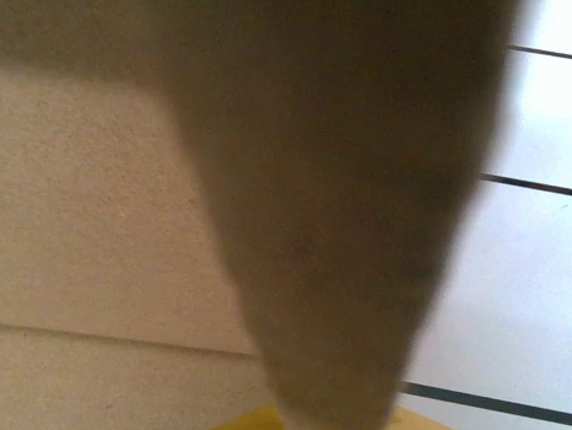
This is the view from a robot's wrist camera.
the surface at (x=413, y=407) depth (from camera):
15 centimeters
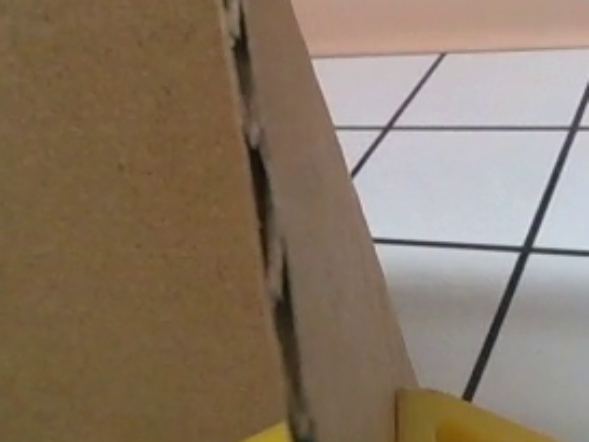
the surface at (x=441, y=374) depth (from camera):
29 centimeters
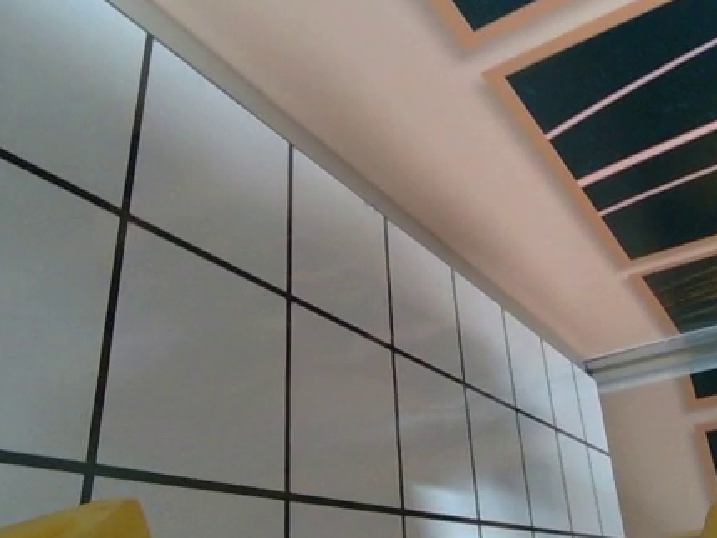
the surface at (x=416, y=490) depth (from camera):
39 centimeters
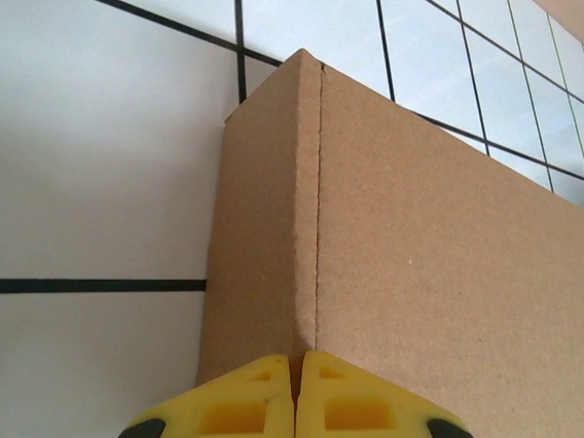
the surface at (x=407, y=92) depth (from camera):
24 centimeters
